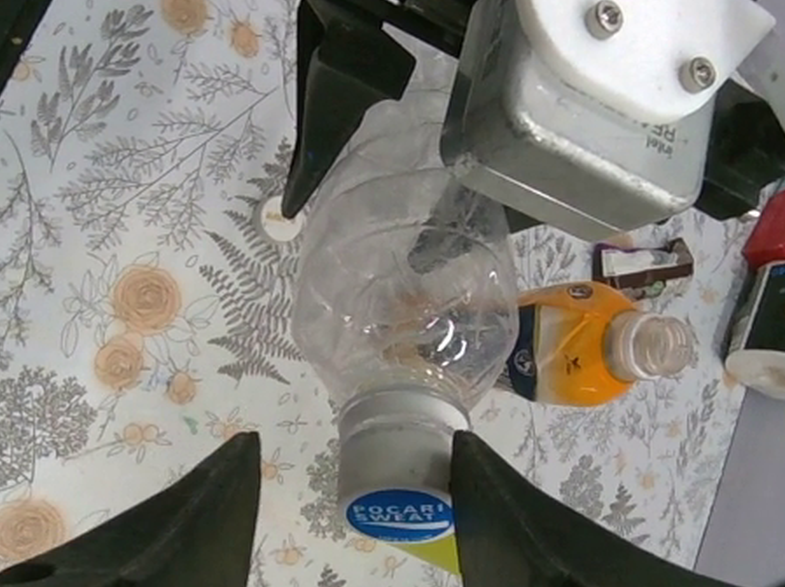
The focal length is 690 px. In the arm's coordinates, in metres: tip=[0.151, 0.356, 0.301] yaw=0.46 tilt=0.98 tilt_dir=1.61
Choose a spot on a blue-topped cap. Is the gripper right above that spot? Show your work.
Blue-topped cap: at (395, 495)
Where the gripper would land: (354, 446)
Offset right in the picture: about 0.005 m
Offset up in the picture: about -0.010 m
Picture right, in the arm's axes = (cos(yaw), sin(yaw)) = (cos(0.46), sin(0.46)) = (0.896, 0.444)
Picture up, in the arm's axes = (-sin(yaw), cos(yaw)) = (-0.444, 0.896)
Move = offset right * picture right + offset up * picture up = 0.005 * (0.896, 0.444) + (-0.010) * (-0.444, 0.896) = (0.009, -0.007) m
New position = tip + move = (0.151, 0.356) + (0.009, -0.007) = (0.160, 0.349) m
Length of the move = sqrt(0.009^2 + (-0.007)^2) = 0.011 m
Lined up (within 0.02 m)? 0.011 < 0.02, so yes
